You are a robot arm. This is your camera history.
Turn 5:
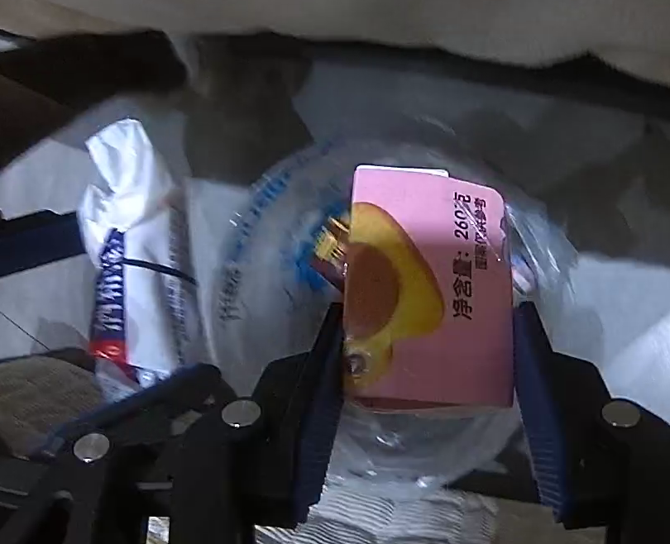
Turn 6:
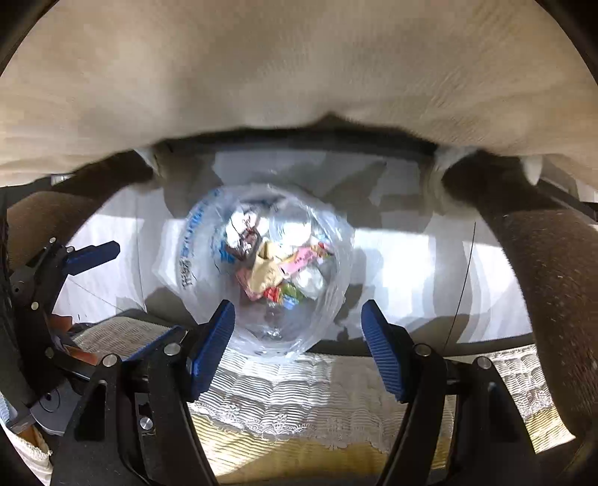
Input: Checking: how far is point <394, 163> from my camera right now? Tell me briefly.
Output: Looks like 35 cm.
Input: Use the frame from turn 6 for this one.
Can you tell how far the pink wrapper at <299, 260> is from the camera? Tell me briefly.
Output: Maybe 37 cm.
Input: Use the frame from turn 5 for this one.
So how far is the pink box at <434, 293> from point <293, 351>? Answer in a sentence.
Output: My estimate is 32 cm.
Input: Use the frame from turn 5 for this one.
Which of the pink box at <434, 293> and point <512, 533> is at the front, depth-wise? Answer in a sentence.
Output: Pretty sure it's the pink box at <434, 293>.
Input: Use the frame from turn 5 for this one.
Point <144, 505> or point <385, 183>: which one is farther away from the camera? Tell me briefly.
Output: Farther: point <385, 183>
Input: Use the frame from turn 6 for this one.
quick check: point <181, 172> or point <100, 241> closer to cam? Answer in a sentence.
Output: The nearer one is point <181, 172>.
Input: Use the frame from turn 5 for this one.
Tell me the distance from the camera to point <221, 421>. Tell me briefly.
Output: Estimated at 8 cm.
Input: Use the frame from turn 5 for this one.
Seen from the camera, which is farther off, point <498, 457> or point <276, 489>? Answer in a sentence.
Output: Point <498, 457> is further away.
